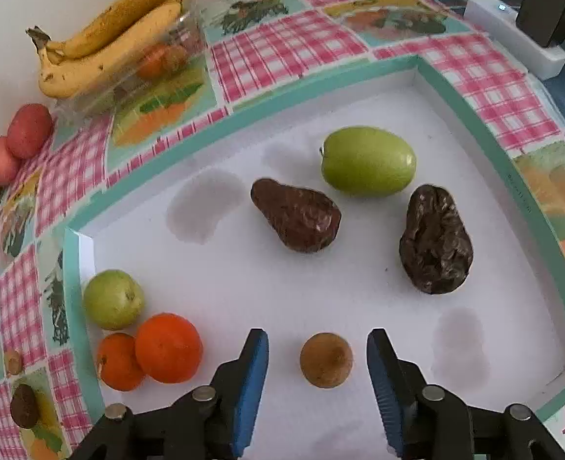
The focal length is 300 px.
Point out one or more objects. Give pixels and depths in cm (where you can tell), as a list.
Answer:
- power strip (517, 34)
- small brown round fruit (327, 359): 12.7 cm

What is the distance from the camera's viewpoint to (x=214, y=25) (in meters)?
0.299

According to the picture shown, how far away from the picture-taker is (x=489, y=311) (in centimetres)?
13.2

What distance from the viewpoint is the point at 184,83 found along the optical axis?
253 millimetres

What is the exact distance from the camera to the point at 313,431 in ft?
0.439

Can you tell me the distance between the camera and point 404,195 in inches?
6.50

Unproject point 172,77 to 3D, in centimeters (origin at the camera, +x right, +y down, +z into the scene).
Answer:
(-11.4, -15.6, 26.5)

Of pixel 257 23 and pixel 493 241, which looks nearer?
pixel 493 241

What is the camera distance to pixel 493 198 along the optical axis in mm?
151

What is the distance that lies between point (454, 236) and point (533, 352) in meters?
0.091

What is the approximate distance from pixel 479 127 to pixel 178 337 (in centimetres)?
20.8

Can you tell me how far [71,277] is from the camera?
183mm

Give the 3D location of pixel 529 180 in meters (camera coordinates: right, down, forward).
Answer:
(0.165, -0.039, 0.152)

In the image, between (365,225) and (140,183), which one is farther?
(140,183)

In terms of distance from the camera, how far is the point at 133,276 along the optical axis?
0.634ft

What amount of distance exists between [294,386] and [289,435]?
2.9 centimetres

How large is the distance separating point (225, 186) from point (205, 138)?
0.036 meters

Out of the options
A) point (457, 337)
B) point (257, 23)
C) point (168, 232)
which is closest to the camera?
point (457, 337)
